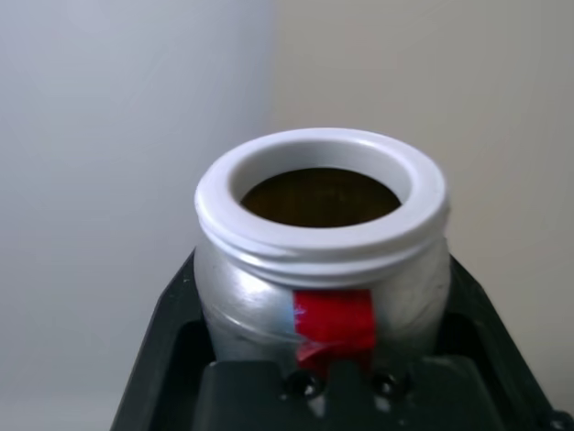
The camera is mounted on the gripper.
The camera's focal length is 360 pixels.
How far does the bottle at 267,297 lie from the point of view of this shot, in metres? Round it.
about 0.07 metres
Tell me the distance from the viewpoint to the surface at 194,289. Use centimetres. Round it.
about 9 centimetres
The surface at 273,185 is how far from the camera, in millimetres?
about 100 millimetres
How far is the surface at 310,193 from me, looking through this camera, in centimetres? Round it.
about 10 centimetres
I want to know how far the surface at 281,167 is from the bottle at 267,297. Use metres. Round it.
about 0.04 metres
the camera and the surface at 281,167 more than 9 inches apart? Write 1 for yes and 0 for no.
0
